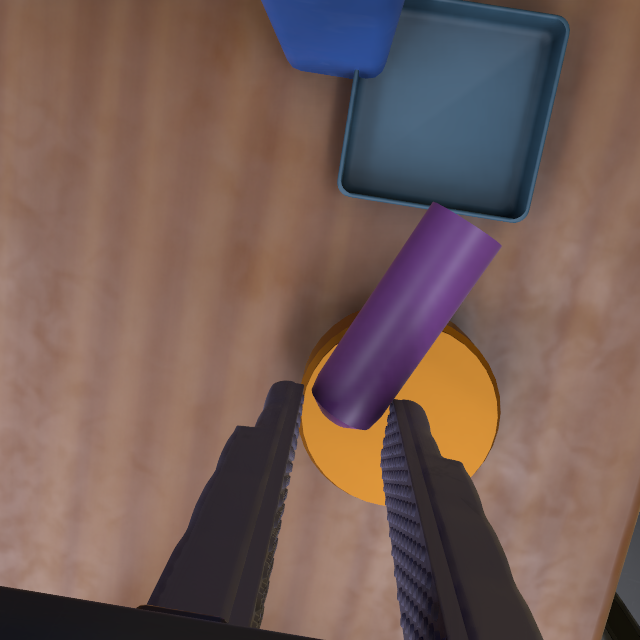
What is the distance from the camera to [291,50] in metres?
0.355

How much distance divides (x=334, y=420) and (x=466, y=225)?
75 mm

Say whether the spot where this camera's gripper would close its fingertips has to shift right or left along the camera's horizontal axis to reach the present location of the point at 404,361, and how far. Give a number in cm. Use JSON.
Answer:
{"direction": "right", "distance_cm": 1.9}

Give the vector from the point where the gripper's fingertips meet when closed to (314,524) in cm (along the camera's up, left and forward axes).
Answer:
(-13.2, 1.3, 27.8)

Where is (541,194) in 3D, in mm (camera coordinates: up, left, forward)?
(90, -159, 421)

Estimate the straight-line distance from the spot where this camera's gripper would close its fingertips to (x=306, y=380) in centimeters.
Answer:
18.5

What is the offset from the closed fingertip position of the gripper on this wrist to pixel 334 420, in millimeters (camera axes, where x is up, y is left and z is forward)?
(3, 3, -11)

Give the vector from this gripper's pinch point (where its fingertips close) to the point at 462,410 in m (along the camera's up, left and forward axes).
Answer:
(-0.023, -0.085, 0.178)

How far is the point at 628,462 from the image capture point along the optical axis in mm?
460

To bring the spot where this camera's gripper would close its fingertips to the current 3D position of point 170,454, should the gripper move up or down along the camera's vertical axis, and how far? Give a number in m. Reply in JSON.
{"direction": "down", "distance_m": 0.073}

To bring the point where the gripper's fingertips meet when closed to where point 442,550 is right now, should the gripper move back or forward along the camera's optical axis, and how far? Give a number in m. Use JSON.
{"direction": "back", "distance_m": 0.090}

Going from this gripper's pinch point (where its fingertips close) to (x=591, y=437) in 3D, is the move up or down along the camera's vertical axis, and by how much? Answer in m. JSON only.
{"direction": "down", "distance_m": 0.056}

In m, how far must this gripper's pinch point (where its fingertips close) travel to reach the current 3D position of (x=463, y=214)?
0.235

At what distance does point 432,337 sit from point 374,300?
2.2 cm

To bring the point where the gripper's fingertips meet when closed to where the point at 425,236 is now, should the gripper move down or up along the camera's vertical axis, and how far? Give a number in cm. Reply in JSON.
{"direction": "up", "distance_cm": 6.2}

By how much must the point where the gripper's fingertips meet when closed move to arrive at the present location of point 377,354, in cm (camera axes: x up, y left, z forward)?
(2.5, -1.0, -2.1)

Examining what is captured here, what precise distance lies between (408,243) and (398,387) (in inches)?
1.83

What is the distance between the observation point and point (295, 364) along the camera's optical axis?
1.494 feet

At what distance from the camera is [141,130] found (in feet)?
1.391

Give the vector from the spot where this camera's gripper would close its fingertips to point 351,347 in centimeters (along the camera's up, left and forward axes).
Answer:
(2.7, -0.2, -1.6)
